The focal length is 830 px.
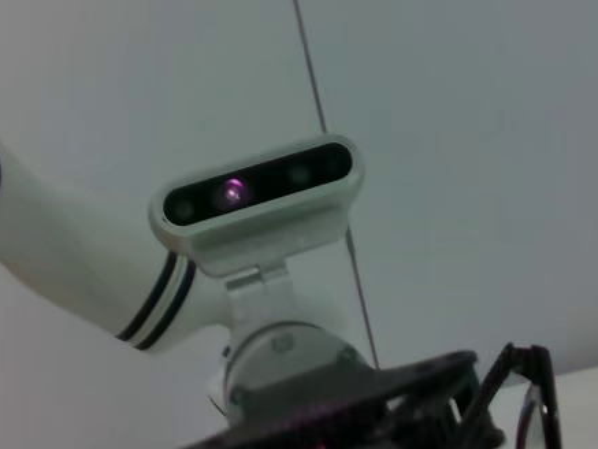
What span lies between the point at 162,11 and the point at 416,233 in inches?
11.65

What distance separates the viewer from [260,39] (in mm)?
703

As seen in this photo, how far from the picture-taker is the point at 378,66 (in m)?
0.72

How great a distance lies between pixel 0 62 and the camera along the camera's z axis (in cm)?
69.2

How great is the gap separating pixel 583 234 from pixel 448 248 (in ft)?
0.43

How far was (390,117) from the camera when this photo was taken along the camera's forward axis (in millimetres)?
727

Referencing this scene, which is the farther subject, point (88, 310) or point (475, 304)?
point (475, 304)

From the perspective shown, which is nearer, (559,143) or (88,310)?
(88,310)

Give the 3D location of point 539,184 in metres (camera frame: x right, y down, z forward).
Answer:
(0.221, -0.037, 0.757)

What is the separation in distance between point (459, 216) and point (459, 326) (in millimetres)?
105

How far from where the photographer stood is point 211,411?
77.0 centimetres

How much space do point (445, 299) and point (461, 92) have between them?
19.1cm

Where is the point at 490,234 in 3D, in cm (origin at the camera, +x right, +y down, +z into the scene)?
(17.7, 0.9, 76.2)

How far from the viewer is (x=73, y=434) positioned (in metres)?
0.76

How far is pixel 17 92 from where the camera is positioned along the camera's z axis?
2.289ft

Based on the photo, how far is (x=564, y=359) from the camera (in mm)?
797
